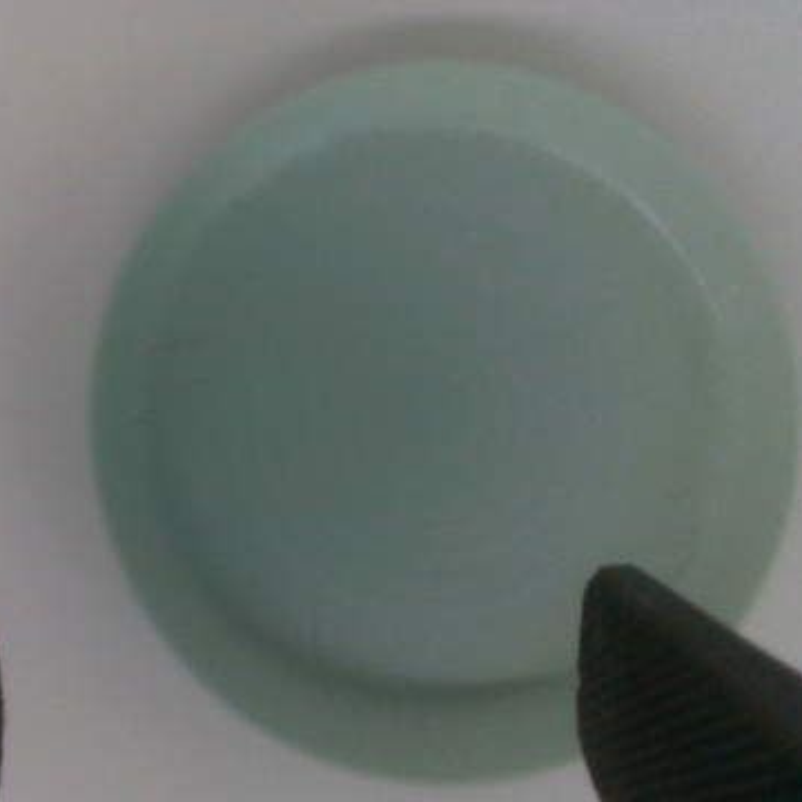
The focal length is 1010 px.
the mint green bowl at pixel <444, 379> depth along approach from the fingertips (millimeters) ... 162
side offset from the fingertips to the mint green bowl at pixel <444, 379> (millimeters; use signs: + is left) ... -47
